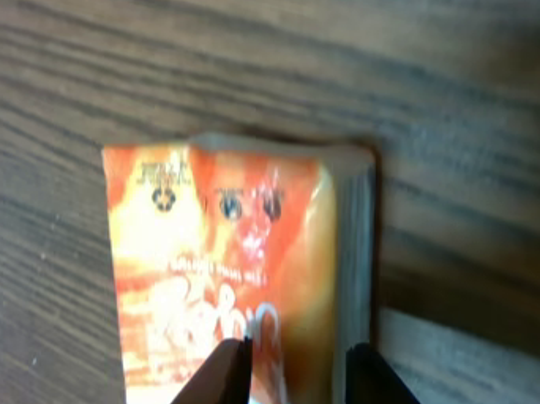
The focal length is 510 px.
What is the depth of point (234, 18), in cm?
11.2
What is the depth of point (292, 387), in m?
0.095
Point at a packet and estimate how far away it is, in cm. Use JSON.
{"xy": [240, 212], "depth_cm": 9.8}
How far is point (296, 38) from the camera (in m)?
0.108
